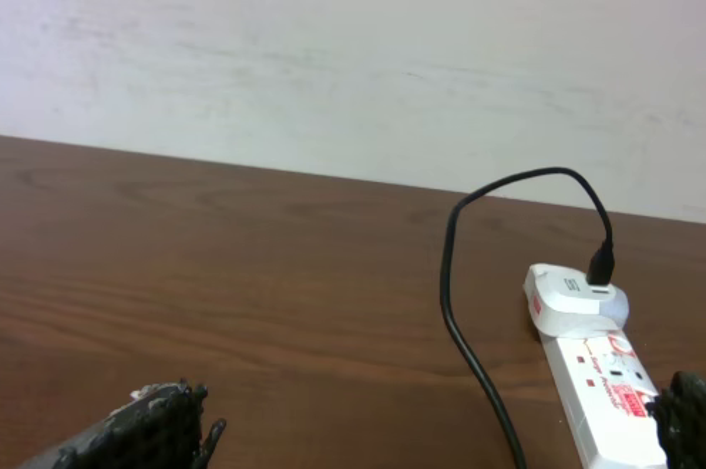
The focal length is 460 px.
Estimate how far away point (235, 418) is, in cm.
28.1
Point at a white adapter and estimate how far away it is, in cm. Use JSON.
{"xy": [580, 311], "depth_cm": 33.8}
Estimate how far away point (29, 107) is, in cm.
57.2
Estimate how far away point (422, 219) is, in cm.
54.0
